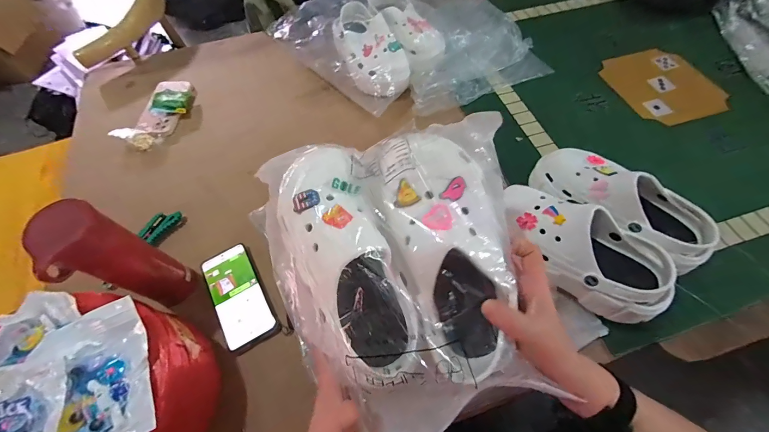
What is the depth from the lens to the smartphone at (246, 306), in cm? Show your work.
Opposite edges: (217, 254), (257, 344)
True size parallel to the image plane ≈ 15.4 cm
Size in pixels = √((257 - 217)² + (344 - 254)²) = 98 px
Focal length ≈ 330 px
Distance = focal length × true size / size in pixels = 330 × 15.4 / 98 = 51.9 cm
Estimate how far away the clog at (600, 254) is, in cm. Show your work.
Opposite edges: (503, 191), (669, 307)
True size parallel to the image plane ≈ 28.3 cm
Size in pixels = √((669 - 503)² + (307 - 191)²) = 203 px
Distance = focal length × true size / size in pixels = 330 × 28.3 / 203 = 46.0 cm
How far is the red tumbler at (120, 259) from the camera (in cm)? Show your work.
Opposite edges: (22, 238), (196, 273)
True size parallel to the image plane ≈ 23.0 cm
Size in pixels = √((196 - 22)² + (273 - 238)²) = 177 px
Distance = focal length × true size / size in pixels = 330 × 23.0 / 177 = 42.9 cm
